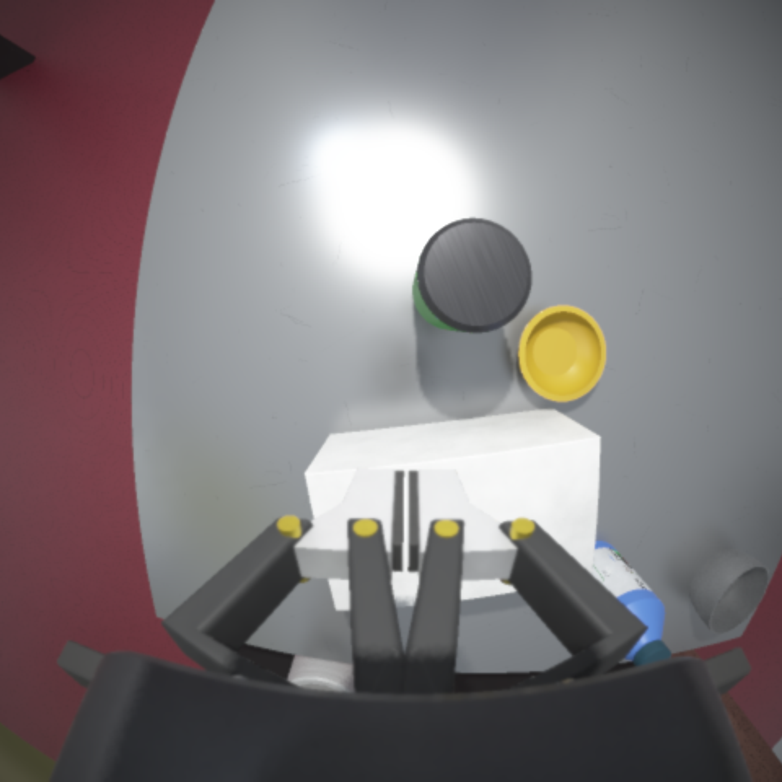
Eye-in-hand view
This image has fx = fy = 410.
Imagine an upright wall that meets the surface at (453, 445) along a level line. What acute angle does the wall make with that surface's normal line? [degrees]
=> 90 deg.
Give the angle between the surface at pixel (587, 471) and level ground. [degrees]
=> 0 deg.
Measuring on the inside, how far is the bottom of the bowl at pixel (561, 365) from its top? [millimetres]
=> 21 mm.
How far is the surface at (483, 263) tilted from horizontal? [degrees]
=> 0 deg.
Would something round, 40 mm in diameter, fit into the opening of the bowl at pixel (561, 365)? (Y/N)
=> Y.
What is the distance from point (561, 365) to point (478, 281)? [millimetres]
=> 165 mm.
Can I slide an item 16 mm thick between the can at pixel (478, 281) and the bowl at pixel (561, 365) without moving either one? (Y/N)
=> Y.
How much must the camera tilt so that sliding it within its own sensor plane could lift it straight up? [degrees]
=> 81 deg.
